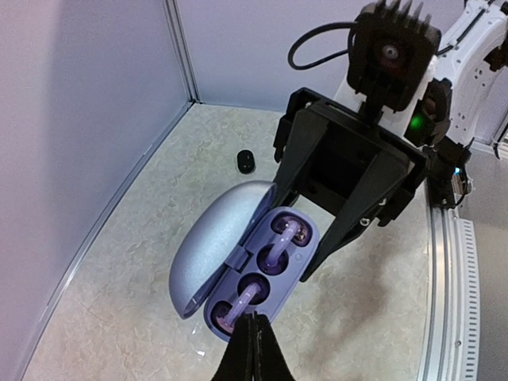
Reaching the purple-blue charging case seen at (223, 250) means the fingers travel 0 in left, 1 in up and 0 in forward.
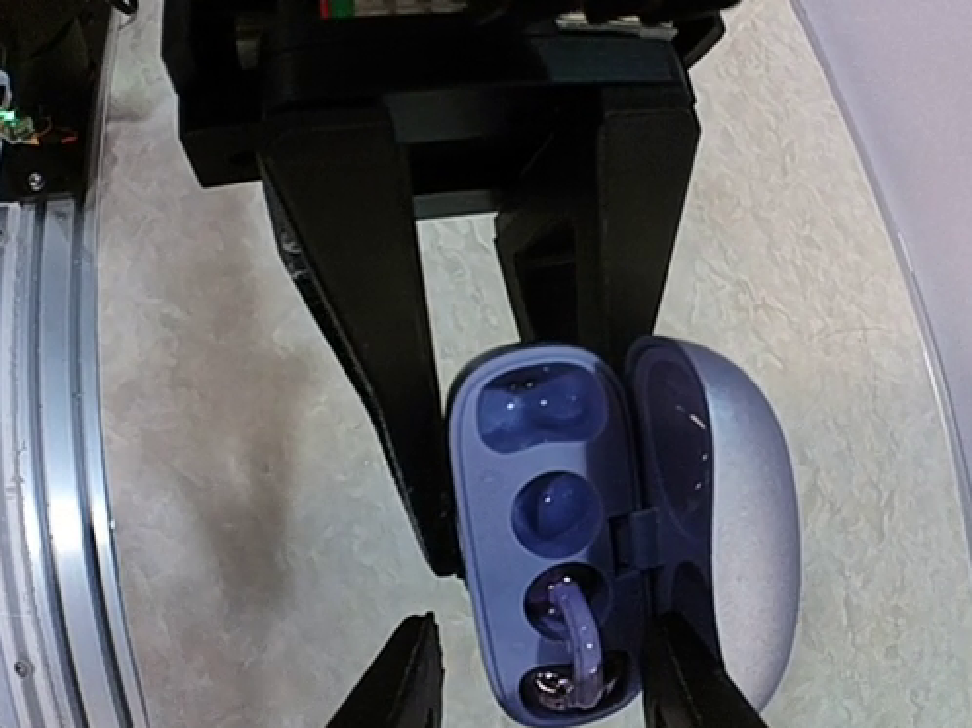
Reaching the matte lavender charging case seen at (584, 471) means the fingers travel 0 in right, 1 in up and 1 in forward.
